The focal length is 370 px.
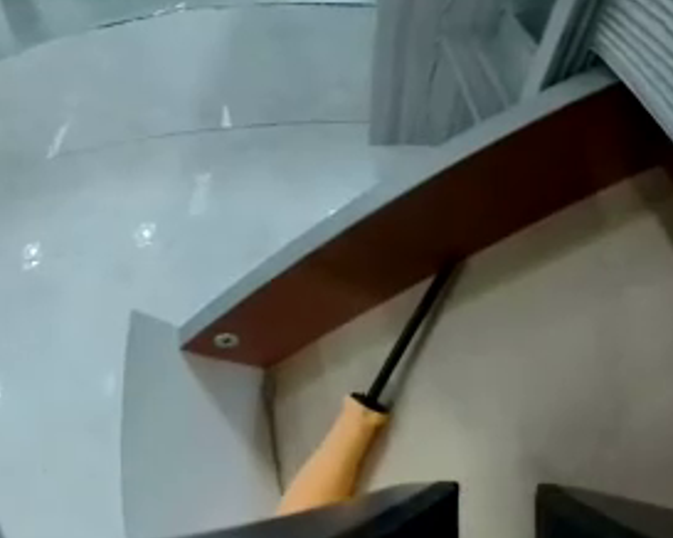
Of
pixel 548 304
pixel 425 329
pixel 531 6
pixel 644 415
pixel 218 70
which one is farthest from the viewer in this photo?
pixel 218 70

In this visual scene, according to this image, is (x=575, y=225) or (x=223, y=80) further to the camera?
(x=223, y=80)

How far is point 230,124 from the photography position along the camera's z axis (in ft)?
3.02

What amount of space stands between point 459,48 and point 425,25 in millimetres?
76

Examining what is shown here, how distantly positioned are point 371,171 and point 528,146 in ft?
2.39

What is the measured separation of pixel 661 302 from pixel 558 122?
7.6 cm

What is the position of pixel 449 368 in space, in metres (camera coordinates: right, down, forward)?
(0.046, 0.042, 0.149)

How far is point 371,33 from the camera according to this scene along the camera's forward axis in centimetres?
74.0

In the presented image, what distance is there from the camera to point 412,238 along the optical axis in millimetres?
149

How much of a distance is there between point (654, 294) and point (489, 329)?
69 mm

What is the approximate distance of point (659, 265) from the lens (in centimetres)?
10.1

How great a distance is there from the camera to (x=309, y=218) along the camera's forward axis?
2.484 feet

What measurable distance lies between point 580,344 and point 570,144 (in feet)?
0.25

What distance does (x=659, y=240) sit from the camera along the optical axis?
0.342 feet

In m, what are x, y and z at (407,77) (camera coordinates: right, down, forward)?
(0.120, -0.389, 0.724)

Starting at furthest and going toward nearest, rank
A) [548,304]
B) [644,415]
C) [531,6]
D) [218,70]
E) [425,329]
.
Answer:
[218,70]
[531,6]
[425,329]
[548,304]
[644,415]

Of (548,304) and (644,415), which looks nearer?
(644,415)

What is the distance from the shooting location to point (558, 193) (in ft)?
0.43

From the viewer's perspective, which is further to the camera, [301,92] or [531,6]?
[301,92]

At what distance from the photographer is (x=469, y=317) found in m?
0.15

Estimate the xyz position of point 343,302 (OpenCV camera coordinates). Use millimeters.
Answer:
(3, 16, 182)

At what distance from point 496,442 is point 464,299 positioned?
0.208 feet

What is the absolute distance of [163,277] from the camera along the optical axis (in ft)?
2.34
